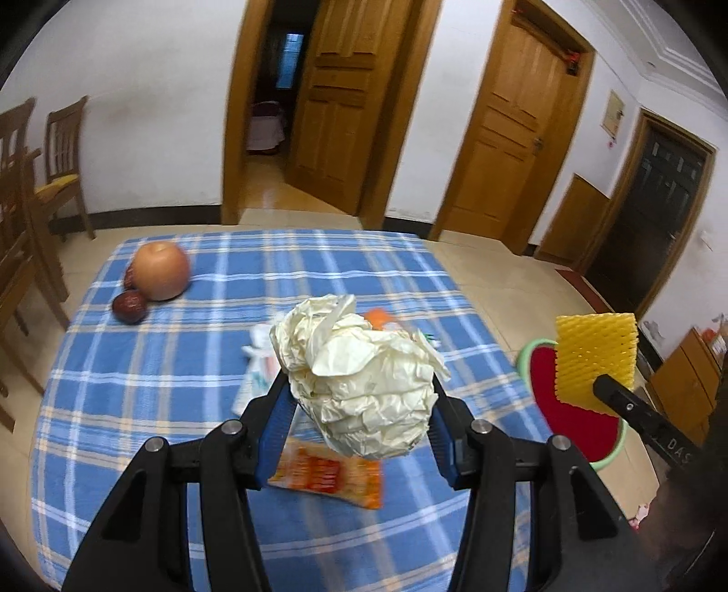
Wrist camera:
How much distance separates the camera from the table near <137, 387>, in m? Return JSON.
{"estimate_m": 0.19}
Can the camera see the crumpled paper ball right now? Return JSON.
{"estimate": true}
Say the depth of pixel <406, 180>. Give it in m. Return JSON.
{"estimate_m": 1.55}
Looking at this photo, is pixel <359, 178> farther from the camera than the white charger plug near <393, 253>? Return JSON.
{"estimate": null}
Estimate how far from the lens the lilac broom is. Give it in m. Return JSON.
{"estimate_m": null}
